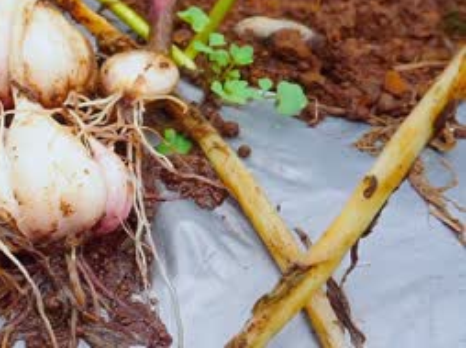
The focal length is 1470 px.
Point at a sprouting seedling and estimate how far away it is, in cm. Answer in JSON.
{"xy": [232, 72], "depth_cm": 52.5}
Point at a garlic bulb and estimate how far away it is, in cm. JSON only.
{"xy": [2, 48], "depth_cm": 48.0}
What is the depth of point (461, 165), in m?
0.512
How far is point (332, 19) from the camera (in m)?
0.567
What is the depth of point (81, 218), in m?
0.461
